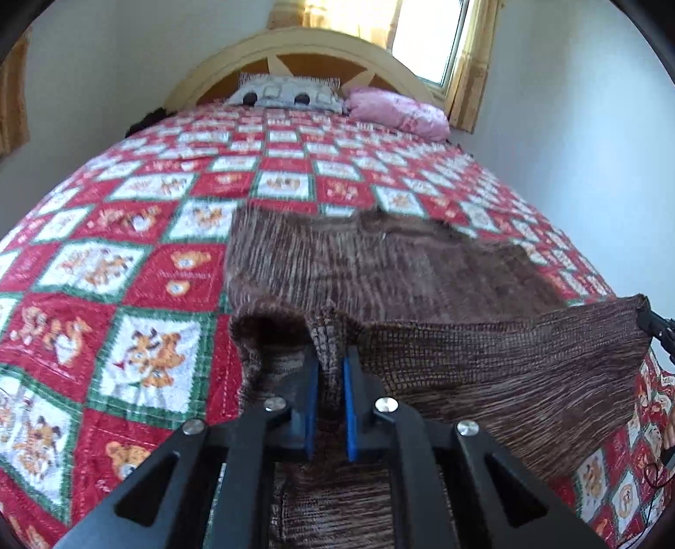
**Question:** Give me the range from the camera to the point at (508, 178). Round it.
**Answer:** Roughly 1.80m.

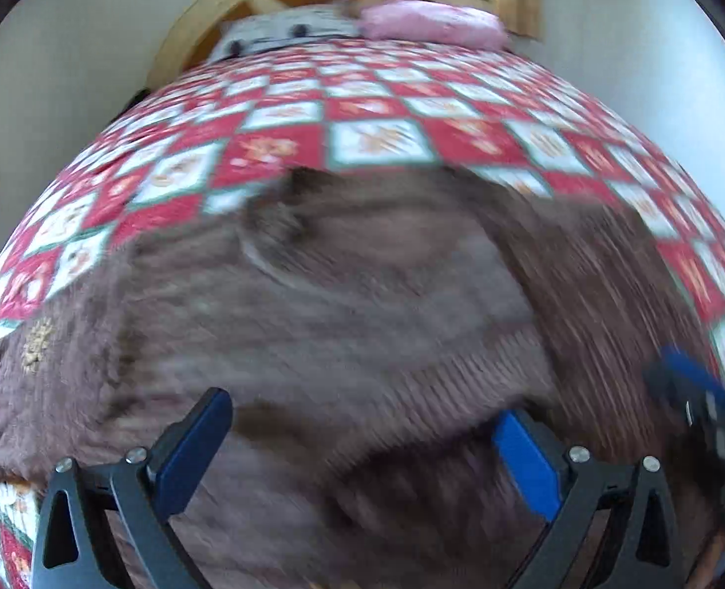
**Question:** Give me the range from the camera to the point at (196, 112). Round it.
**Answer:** Roughly 0.39m.

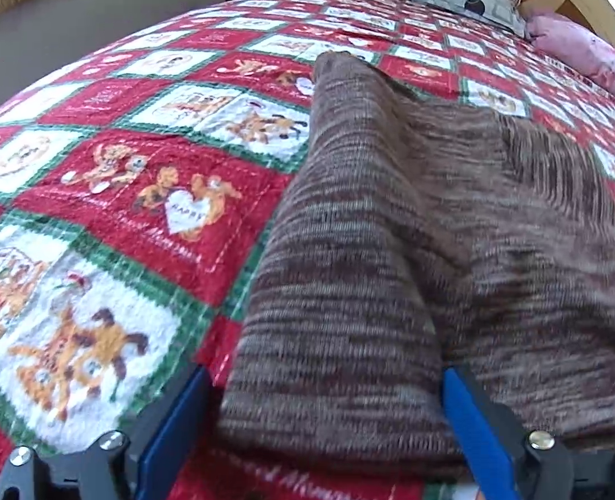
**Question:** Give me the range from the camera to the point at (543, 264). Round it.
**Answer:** Roughly 0.13m.

